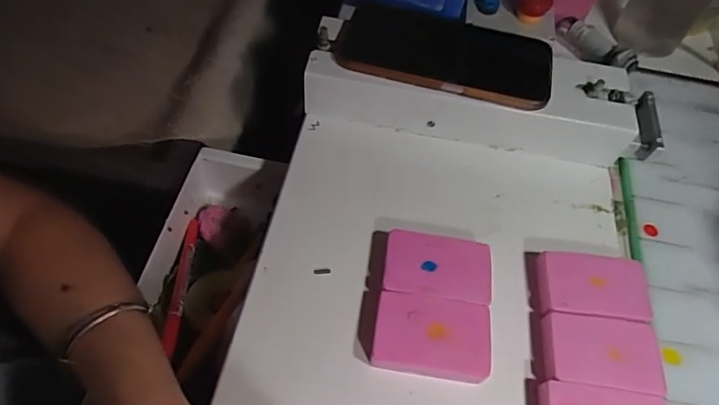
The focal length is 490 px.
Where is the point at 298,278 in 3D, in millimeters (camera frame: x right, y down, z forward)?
(-41, 51, 331)

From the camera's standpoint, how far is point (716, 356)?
1.033 feet

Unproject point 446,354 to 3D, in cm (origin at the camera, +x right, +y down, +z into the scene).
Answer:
(5.1, 8.9, 28.8)

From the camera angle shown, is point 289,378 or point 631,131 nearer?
point 289,378

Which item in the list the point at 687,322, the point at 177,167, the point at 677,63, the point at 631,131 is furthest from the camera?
the point at 677,63

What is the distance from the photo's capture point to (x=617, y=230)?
1.220ft

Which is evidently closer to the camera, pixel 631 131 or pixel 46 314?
pixel 46 314

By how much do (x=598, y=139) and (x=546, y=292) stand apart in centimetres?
13.5

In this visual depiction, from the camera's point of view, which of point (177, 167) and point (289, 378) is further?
point (177, 167)

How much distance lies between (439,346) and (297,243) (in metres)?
0.119

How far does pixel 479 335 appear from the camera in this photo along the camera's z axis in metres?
0.300

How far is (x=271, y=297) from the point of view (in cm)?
32.3

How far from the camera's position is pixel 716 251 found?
357mm

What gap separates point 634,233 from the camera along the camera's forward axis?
36.3 cm

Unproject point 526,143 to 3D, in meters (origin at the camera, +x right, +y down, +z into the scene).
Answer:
(0.134, -0.048, 0.393)

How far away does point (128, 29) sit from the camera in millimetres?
648

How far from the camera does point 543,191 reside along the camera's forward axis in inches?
14.96

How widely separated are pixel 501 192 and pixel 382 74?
128 millimetres

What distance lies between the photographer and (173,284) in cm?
40.7

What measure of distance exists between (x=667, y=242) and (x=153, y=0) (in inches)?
27.23

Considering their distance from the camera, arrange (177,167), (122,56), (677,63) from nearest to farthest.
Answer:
1. (177,167)
2. (677,63)
3. (122,56)

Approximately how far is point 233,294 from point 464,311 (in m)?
0.192

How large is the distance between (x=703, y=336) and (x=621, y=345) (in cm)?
6.5
